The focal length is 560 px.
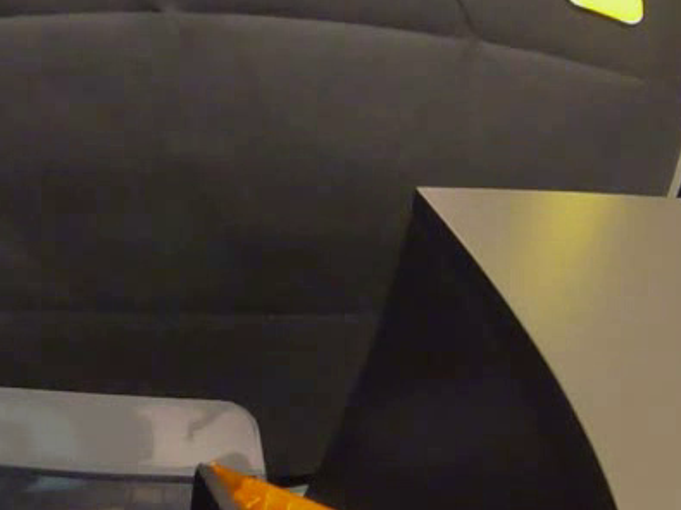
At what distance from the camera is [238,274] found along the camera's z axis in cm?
63.4

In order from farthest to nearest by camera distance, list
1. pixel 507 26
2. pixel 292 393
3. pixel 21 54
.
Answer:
pixel 292 393, pixel 507 26, pixel 21 54

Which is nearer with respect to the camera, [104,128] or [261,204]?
[104,128]

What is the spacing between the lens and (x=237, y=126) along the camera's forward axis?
0.544m

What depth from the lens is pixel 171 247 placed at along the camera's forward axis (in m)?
0.590

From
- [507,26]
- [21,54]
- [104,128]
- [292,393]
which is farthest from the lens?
[292,393]

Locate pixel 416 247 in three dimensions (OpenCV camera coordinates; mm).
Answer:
(36, -4, 260)

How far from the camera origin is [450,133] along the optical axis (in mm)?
629

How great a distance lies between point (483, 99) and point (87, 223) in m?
0.476

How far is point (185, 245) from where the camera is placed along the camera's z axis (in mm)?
594

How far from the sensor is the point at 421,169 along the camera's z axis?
64.0 cm

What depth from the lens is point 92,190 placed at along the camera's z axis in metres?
0.525

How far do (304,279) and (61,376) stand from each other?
34.2 cm

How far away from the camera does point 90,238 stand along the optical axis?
0.553 meters

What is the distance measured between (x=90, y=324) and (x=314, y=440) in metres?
0.435

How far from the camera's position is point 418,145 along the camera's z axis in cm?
62.3

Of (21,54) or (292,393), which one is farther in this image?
(292,393)

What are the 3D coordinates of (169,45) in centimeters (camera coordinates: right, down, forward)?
(-14.3, -22.6, 48.0)

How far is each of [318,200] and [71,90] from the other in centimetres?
28.9

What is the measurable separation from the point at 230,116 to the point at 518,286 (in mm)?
414

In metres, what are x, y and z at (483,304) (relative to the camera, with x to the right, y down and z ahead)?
(0.053, 0.019, 0.198)

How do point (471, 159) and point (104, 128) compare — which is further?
point (471, 159)

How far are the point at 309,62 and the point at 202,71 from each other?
0.108m
